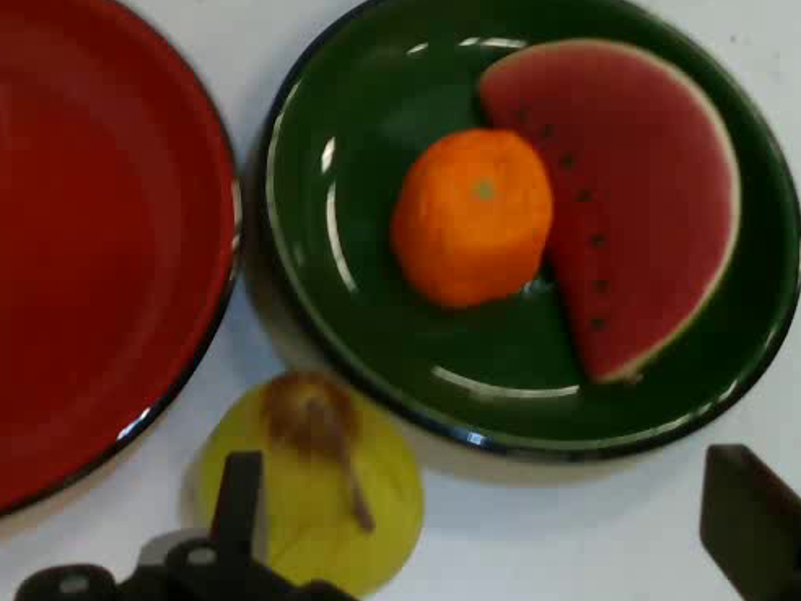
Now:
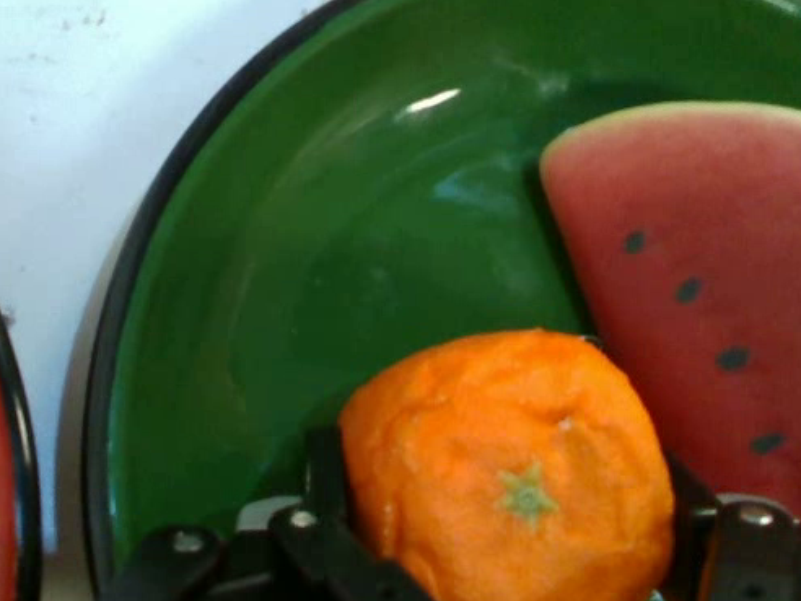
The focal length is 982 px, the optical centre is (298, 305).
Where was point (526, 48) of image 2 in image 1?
[472, 27]
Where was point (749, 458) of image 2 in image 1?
[579, 207]
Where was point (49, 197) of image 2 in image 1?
[232, 99]
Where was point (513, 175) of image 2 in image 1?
[467, 91]
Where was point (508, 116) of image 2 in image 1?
[464, 62]
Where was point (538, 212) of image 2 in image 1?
[480, 109]
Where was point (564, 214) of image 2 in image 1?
[492, 106]
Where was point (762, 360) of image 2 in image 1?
[584, 159]
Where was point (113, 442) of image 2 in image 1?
[269, 180]
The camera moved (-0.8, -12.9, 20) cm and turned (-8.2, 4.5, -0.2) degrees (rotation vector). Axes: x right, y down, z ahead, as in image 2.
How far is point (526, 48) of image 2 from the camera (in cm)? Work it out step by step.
Same point in image 1: (472, 27)
Lens distortion: small
Without the rotation = (472, 27) rotated by (8.2, -4.5, 0.2) degrees = (402, -128)
Disparity in y = -128 - 48 = -176 px
Pixels from centre = -128 - 305 = -433 px
Depth = (focal length * move down - pixels from centre * move ahead) / disparity = (982 * (-12.9) - (-433) * 20) / (-176) = (-12667.8 - (-8660)) / (-176) = -4007.8 / (-176) = 22.8 cm
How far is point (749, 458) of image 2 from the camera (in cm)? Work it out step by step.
Same point in image 1: (579, 207)
Lens distortion: small
Without the rotation = (579, 207) rotated by (8.2, -4.5, 0.2) degrees = (504, 66)
Disparity in y = 66 - 458 = -392 px
Pixels from centre = 66 - 305 = -239 px
Depth = (focal length * move down - pixels from centre * move ahead) / disparity = (982 * (-12.9) - (-239) * 20) / (-392) = (-12667.8 - (-4780)) / (-392) = -7887.8 / (-392) = 20.1 cm
